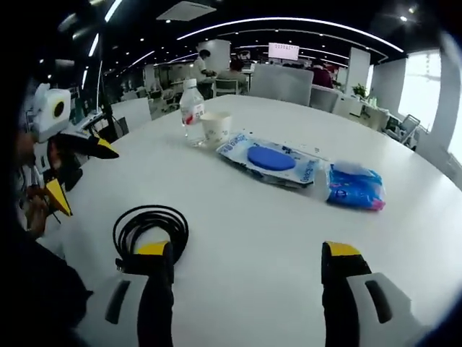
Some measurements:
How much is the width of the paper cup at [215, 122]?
Just about 6.2 cm.
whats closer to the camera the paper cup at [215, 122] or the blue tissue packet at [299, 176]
Looks like the blue tissue packet.
